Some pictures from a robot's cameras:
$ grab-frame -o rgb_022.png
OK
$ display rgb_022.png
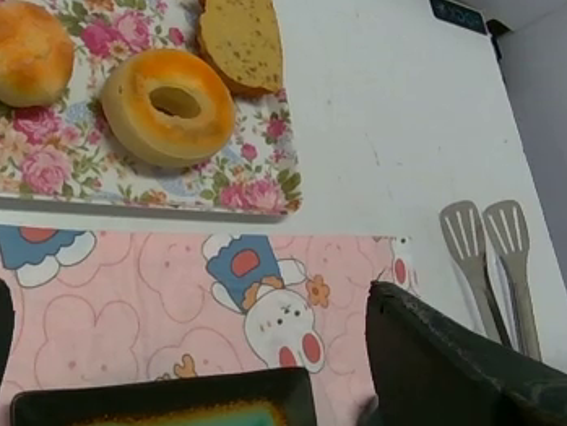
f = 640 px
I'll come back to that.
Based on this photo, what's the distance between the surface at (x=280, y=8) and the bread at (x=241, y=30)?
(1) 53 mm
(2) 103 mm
2
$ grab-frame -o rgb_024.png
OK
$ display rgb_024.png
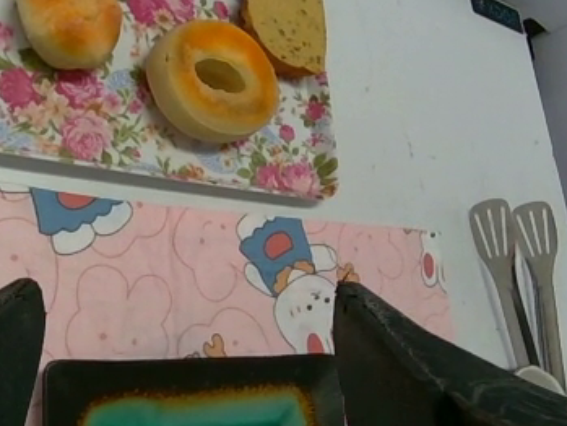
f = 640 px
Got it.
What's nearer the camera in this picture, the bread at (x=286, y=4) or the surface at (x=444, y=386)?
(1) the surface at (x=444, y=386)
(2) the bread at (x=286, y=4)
1
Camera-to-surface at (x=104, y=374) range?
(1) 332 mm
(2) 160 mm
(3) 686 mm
1
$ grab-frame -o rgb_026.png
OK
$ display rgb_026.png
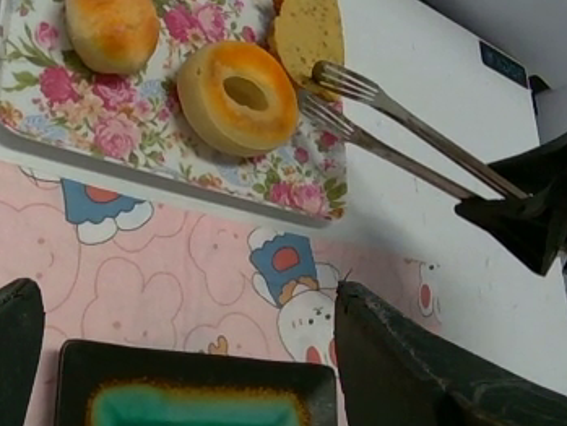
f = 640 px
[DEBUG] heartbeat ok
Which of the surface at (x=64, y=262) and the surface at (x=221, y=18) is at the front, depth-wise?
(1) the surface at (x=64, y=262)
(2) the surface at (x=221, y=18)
1
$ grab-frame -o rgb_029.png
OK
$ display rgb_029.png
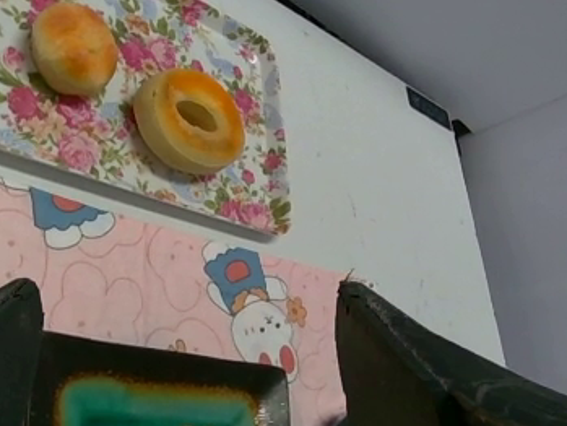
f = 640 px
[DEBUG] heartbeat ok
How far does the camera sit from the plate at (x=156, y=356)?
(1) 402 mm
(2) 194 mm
1
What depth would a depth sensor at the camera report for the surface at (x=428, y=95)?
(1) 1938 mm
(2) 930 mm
2
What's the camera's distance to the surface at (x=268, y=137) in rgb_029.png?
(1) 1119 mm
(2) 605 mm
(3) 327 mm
2
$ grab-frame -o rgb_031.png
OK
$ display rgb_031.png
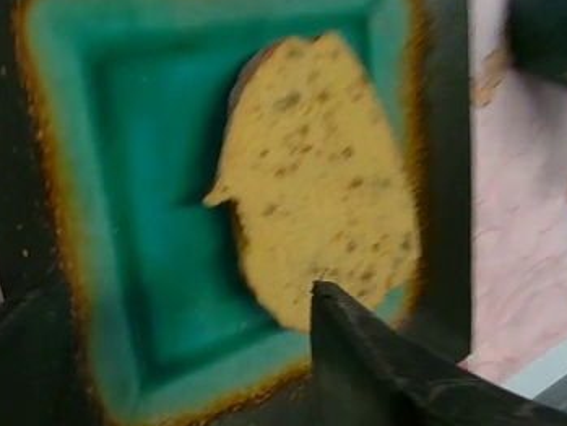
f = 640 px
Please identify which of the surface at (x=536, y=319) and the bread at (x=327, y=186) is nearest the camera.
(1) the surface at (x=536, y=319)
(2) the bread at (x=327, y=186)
2
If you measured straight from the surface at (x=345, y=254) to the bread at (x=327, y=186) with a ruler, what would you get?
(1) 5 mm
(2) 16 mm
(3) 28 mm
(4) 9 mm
3
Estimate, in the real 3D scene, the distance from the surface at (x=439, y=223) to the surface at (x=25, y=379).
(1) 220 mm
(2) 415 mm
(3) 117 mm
1
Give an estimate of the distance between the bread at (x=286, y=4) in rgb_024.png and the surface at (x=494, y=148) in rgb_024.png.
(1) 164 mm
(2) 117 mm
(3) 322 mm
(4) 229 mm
3
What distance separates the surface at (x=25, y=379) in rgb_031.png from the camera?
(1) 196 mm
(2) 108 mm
2
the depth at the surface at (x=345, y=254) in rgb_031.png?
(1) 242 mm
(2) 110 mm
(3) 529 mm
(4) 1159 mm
1
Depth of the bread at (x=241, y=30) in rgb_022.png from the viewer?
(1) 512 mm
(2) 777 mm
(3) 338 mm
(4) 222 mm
1
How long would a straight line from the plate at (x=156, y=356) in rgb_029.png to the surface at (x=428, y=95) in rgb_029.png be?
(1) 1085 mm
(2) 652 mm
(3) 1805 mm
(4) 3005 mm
2
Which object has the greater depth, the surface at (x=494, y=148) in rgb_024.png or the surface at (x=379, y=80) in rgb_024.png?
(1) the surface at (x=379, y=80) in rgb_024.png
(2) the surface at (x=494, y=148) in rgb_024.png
2
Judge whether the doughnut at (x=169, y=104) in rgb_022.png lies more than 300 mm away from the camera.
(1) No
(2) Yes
2
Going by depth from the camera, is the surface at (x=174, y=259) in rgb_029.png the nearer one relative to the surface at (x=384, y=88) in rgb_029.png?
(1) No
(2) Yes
2
